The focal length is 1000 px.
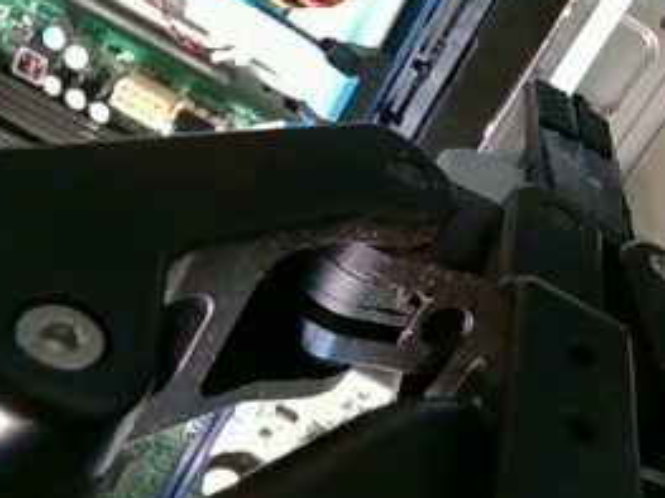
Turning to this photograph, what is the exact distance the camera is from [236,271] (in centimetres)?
9.8

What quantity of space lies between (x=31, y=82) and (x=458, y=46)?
0.216 m

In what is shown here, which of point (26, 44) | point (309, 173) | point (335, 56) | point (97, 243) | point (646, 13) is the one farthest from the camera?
point (26, 44)

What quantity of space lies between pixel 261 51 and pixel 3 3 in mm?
229

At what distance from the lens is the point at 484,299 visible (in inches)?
4.16

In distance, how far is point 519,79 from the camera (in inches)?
7.88

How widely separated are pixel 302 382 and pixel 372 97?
0.110 meters

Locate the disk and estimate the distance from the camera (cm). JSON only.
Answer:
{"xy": [461, 54], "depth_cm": 20.0}

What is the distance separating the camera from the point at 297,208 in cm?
10.2

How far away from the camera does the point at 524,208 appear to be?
4.78 inches

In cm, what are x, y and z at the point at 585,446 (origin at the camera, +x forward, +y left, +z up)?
(8.1, -2.1, -1.6)

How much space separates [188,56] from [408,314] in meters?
0.275

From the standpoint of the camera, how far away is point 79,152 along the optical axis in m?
0.095

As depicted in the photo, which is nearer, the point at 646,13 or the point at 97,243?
the point at 97,243

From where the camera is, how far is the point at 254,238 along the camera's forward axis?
0.318 feet

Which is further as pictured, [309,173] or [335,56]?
[335,56]

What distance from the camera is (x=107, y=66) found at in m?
0.370

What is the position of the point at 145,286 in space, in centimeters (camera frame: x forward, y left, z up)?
(8.5, 1.5, -0.3)
